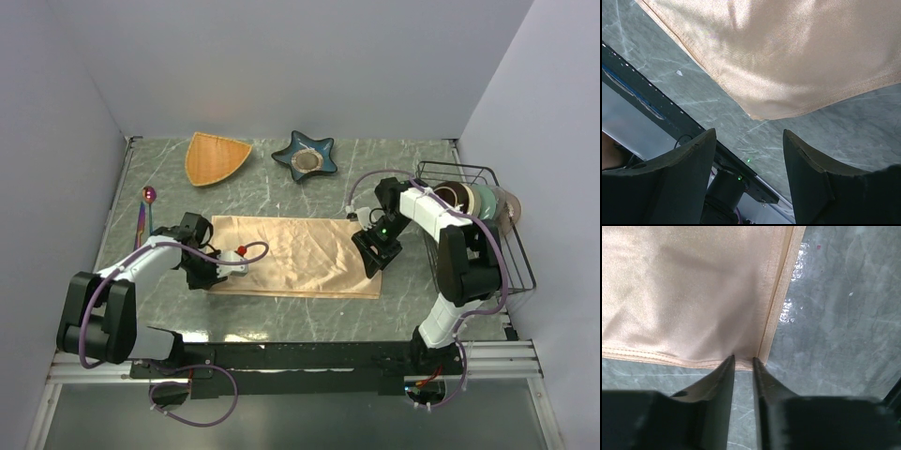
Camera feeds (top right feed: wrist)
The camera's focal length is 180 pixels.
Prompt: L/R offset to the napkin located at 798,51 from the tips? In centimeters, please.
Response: 3.9 cm right

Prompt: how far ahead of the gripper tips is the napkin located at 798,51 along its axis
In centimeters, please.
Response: Around 4.7 cm

